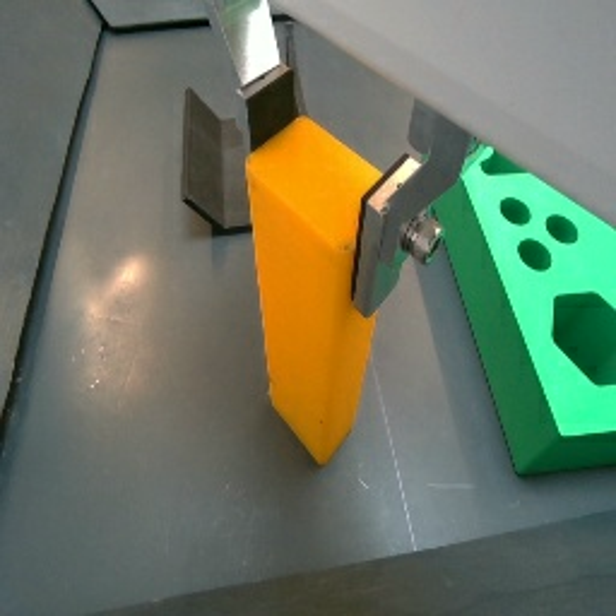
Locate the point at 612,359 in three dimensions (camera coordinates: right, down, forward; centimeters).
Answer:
(20.2, 2.5, 24.1)

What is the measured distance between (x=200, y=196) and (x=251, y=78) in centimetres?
18.3

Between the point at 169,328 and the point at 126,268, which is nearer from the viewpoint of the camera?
the point at 169,328

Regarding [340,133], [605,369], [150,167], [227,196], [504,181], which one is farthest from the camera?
[340,133]

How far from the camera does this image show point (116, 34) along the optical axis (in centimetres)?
48.1

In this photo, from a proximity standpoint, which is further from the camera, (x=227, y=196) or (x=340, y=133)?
(x=340, y=133)

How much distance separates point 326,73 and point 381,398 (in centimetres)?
31.7

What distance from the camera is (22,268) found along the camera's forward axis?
286 millimetres

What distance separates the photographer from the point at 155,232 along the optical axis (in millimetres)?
327

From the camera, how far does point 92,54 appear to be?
0.447 meters

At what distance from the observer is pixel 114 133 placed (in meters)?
0.389

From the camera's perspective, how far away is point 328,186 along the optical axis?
0.454 ft

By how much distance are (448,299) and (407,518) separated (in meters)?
0.134

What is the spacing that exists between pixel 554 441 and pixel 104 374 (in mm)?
284

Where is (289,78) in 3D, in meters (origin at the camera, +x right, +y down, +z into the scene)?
(-0.004, -0.067, 0.145)

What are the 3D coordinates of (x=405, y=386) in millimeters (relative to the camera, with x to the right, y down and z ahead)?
(73, 41, 262)

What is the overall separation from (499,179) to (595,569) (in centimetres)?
19.7

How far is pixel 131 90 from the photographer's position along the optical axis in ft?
1.395

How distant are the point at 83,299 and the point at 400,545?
266 mm

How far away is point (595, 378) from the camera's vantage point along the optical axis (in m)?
0.254

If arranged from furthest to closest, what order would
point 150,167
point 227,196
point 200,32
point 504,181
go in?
point 200,32 → point 150,167 → point 227,196 → point 504,181

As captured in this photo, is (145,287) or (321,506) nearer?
(321,506)

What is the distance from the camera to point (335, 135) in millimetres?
389
